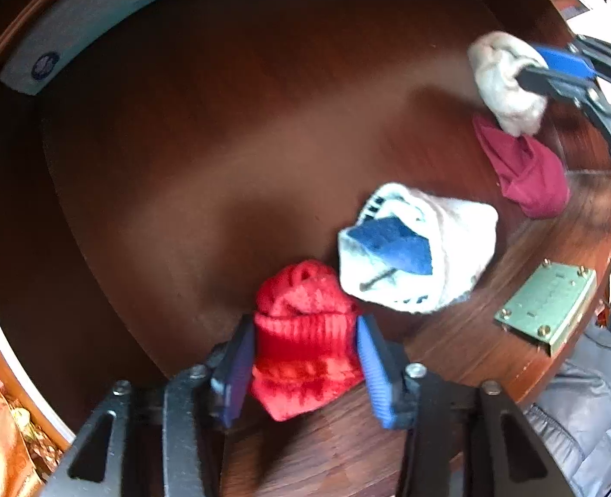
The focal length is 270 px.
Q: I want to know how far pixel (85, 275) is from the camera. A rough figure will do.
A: Around 4 in.
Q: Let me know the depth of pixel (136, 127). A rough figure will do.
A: Around 4 in.
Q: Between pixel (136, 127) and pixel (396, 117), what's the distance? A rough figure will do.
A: Around 6 in.
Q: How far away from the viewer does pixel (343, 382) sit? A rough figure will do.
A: Around 4 in.
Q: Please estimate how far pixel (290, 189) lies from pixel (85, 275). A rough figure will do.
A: Around 5 in.
